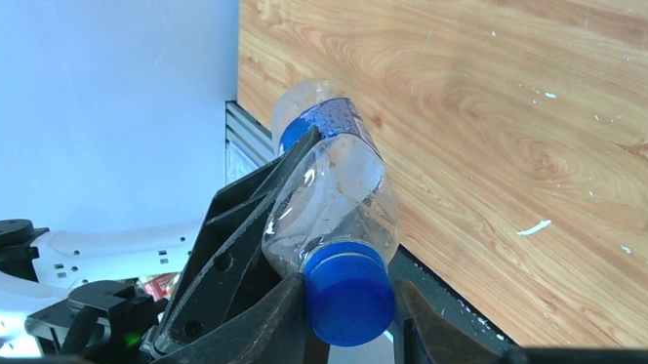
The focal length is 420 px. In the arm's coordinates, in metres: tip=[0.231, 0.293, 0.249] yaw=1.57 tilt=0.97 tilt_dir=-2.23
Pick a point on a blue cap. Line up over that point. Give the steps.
Blue cap: at (348, 292)
Going straight down, the gripper lands at: (613, 179)
Gap right in the image ~ 0.012 m, ignoring height (the point only appears left of the landing spot because of the viewpoint)
Gap up in the image ~ 0.004 m
Image right, in the arm's axes = (cos(yaw), sin(yaw)) = (cos(1.57), sin(1.57)) = (0.001, 1.000)
Image up, in the arm's axes = (-sin(yaw), cos(yaw)) = (-1.000, 0.001)
Move = gap right * image right + gap up * image up = 0.012 * (0.001, 1.000) + 0.004 * (-1.000, 0.001) = (-0.004, 0.012) m
Goal = tip + move = (0.231, 0.293) + (-0.004, 0.012) = (0.227, 0.305) m
Distance to move = sqrt((-0.004)**2 + 0.012**2) = 0.013 m
Lined up before the move (within 0.02 m)? 0.013 < 0.02, so yes
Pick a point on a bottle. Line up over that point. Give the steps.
Bottle: at (332, 229)
Going straight down, the gripper lands at: (613, 179)
Gap right in the image ~ -0.024 m
Gap up in the image ~ 0.011 m, ignoring height (the point only appears below the landing spot because of the viewpoint)
Image right, in the arm's axes = (cos(yaw), sin(yaw)) = (cos(1.57), sin(1.57)) = (0.001, 1.000)
Image up, in the arm's axes = (-sin(yaw), cos(yaw)) = (-1.000, 0.001)
Move = gap right * image right + gap up * image up = -0.024 * (0.001, 1.000) + 0.011 * (-1.000, 0.001) = (-0.011, -0.024) m
Goal = tip + move = (0.231, 0.293) + (-0.011, -0.024) = (0.220, 0.269) m
Distance to move = sqrt((-0.011)**2 + (-0.024)**2) = 0.026 m
Lined up before the move (within 0.02 m)? 0.026 >= 0.02, so no
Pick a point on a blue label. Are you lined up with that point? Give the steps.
Blue label: at (332, 116)
Going straight down, the gripper lands at: (613, 179)
Gap right in the image ~ -0.092 m
Gap up in the image ~ 0.049 m
Image right, in the arm's axes = (cos(yaw), sin(yaw)) = (cos(1.57), sin(1.57)) = (0.001, 1.000)
Image up, in the arm's axes = (-sin(yaw), cos(yaw)) = (-1.000, 0.001)
Move = gap right * image right + gap up * image up = -0.092 * (0.001, 1.000) + 0.049 * (-1.000, 0.001) = (-0.049, -0.092) m
Goal = tip + move = (0.231, 0.293) + (-0.049, -0.092) = (0.182, 0.201) m
Distance to move = sqrt((-0.049)**2 + (-0.092)**2) = 0.104 m
Lined up (within 0.02 m)? 0.104 >= 0.02, so no
